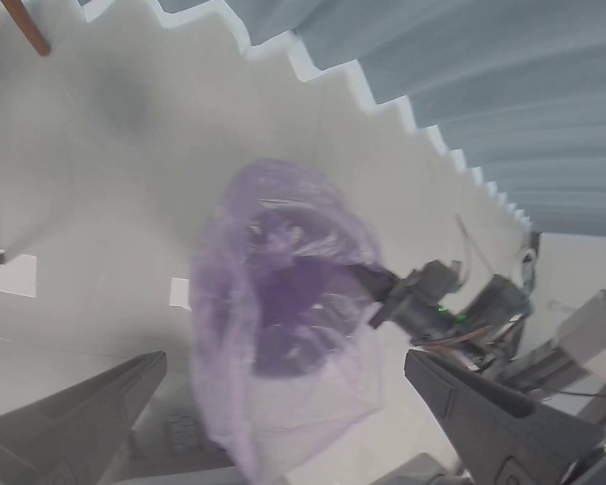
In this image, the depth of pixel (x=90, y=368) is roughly 39.4 centimeters.
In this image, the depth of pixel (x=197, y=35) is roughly 43.3 centimeters.
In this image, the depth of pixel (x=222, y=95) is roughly 48.7 centimeters.
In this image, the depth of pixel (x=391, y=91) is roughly 60.6 centimeters.
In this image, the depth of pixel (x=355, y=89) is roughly 67.8 centimeters.
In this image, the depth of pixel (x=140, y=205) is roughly 43.0 centimeters.
